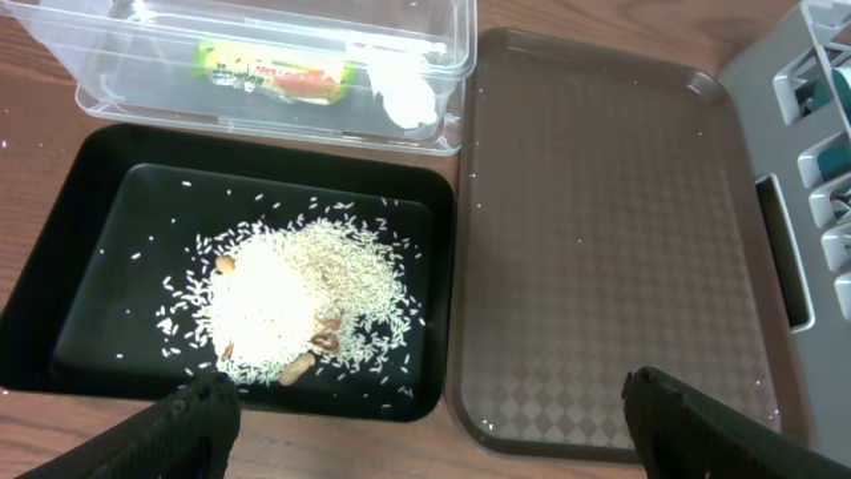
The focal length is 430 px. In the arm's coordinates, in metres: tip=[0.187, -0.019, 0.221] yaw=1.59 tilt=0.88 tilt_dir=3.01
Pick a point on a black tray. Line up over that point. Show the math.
Black tray: at (77, 319)
Going straight down, the gripper lands at: (367, 414)
Error right in the picture ≈ -0.202 m
Error up in the picture ≈ 0.058 m
Picture right, in the arm's axes = (cos(yaw), sin(yaw)) = (cos(1.59), sin(1.59)) = (-0.019, 1.000)
Picture up, in the arm's axes = (-sin(yaw), cos(yaw)) = (-1.000, -0.019)
Move = error right × picture right + error up × picture up = -0.202 × (-0.019, 1.000) + 0.058 × (-1.000, -0.019) = (-0.054, -0.203) m
New position = tip + move = (0.187, -0.019) + (-0.054, -0.203) = (0.133, -0.222) m
Length of the move = √((-0.054)² + (-0.203)²) = 0.210 m
Lined up already (within 0.02 m)? 0.210 ≥ 0.02, so no
